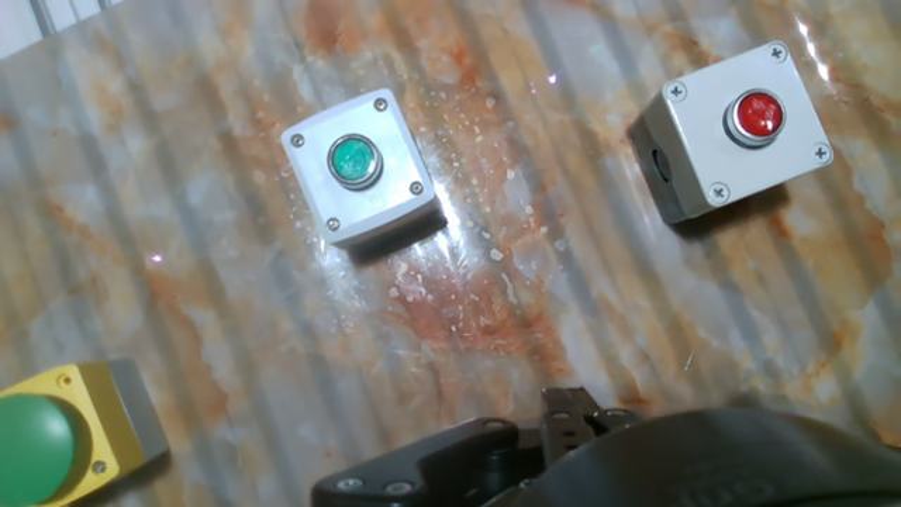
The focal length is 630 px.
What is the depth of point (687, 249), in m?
0.429
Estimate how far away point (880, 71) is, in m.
0.436
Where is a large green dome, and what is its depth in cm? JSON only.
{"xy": [55, 431], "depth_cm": 34.1}
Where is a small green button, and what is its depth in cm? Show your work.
Position in the image: (359, 166)
Opposite edges: (335, 141), (374, 180)
Apparent size = √((374 − 335)² + (180 − 141)²) = 55 px
True size ≈ 3.0 cm
Depth = focal length × true size / apparent size = 630 × 3.0 / 55 = 34.4 cm
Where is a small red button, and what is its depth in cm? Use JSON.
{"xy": [739, 127], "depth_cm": 33.7}
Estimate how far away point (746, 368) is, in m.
0.423
